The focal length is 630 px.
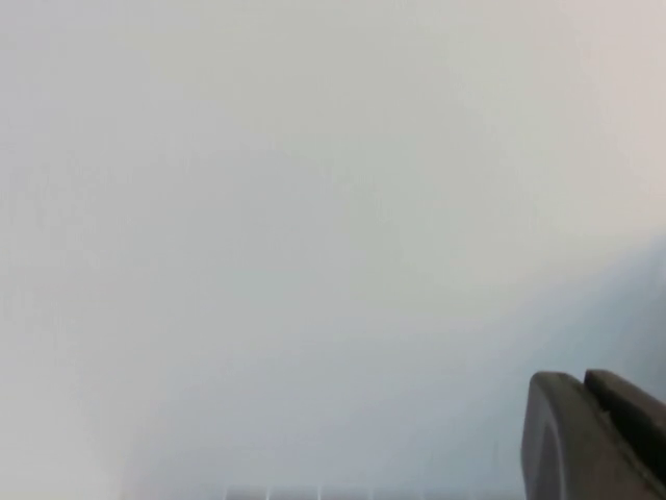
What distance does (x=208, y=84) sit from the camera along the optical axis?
0.570 metres

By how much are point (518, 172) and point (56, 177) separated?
0.430m

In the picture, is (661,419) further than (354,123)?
No

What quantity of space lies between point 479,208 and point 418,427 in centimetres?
22.8

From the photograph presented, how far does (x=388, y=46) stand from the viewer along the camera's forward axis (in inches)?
22.51

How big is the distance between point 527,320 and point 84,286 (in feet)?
1.409

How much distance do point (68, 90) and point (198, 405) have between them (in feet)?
1.045

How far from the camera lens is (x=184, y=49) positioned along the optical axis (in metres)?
0.563

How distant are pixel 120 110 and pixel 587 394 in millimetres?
546

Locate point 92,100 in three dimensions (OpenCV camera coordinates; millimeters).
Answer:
(-212, -142, 567)

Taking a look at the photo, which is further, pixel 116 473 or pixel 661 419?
pixel 116 473

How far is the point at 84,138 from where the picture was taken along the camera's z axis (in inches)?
22.58

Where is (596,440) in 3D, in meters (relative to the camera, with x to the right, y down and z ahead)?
(0.036, 0.024, 0.085)

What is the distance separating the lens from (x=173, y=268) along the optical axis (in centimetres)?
59.9

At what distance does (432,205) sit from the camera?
0.601 meters

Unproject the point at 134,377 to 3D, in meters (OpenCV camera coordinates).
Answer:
(-0.189, 0.116, 0.616)

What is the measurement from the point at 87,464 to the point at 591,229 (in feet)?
1.785

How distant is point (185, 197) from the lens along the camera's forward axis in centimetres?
58.8

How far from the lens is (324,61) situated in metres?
0.571

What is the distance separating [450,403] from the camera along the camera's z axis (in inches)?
25.02

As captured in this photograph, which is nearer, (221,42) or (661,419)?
(661,419)
